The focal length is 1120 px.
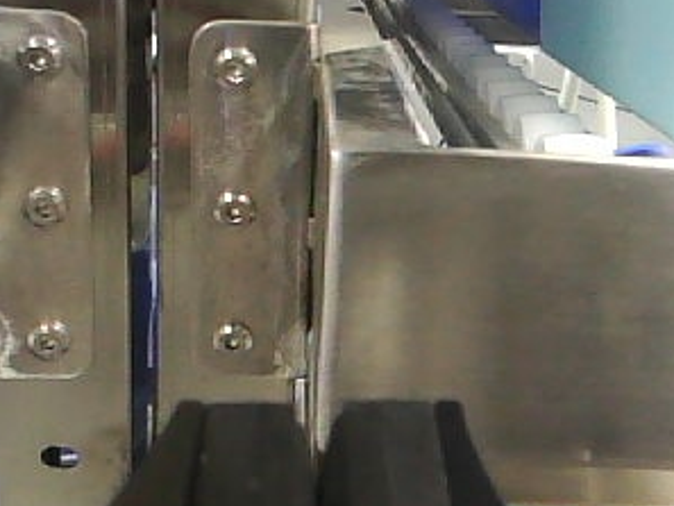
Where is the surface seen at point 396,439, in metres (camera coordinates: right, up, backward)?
(0.005, -0.017, -0.103)

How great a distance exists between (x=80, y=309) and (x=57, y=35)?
0.299ft

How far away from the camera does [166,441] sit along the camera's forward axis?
0.332ft

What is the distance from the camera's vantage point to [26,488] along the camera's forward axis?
40.9 centimetres

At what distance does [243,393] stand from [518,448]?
14.9 cm

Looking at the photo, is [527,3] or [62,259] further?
[527,3]

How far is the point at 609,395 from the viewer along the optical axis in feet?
0.817

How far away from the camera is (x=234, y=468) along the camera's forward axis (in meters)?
0.096

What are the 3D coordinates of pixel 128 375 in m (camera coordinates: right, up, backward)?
(-0.070, -0.041, -0.381)

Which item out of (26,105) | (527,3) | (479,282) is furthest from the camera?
(527,3)

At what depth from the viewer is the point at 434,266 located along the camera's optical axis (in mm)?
237

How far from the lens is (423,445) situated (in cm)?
10.3

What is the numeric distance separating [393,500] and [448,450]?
11mm

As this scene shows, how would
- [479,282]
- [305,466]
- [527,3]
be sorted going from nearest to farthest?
1. [305,466]
2. [479,282]
3. [527,3]

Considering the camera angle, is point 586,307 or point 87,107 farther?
point 87,107

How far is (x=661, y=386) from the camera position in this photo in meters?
0.249

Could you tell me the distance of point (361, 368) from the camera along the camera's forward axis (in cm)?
24.6

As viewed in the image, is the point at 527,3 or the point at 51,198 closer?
the point at 51,198

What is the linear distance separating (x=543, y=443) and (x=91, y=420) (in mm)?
189

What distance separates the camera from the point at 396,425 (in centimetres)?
10.6

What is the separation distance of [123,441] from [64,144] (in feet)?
0.384

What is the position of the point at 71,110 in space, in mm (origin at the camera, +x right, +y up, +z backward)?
(-79, 42, -330)

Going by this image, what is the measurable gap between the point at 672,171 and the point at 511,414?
62 millimetres
